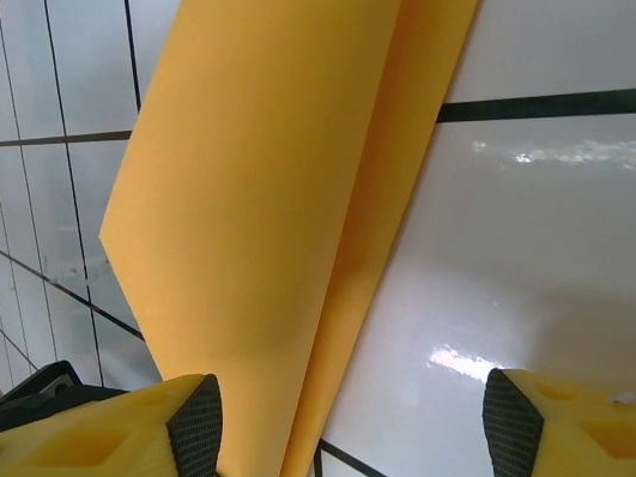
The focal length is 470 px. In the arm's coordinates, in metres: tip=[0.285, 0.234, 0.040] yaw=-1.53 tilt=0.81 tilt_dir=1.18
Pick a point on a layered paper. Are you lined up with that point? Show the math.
Layered paper: pixel (272, 169)
Where the gripper would land if it went straight down: (435, 350)
Offset right in the image ≈ -0.035 m
Offset up in the image ≈ 0.043 m
Image right, in the arm's axes = (cos(yaw), sin(yaw)) = (cos(-1.53), sin(-1.53)) = (0.041, -0.999)
Image up, in the arm's axes = (-sin(yaw), cos(yaw)) = (0.999, 0.041)
Move = offset right × image right + offset up × image up = -0.035 × (0.041, -0.999) + 0.043 × (0.999, 0.041) = (0.042, 0.037) m
Target = tip + move = (0.285, 0.234) + (0.042, 0.037) = (0.327, 0.271) m
Length of the move = √(0.042² + 0.037²) = 0.056 m
Lined up (within 0.02 m)? 0.056 ≥ 0.02, so no
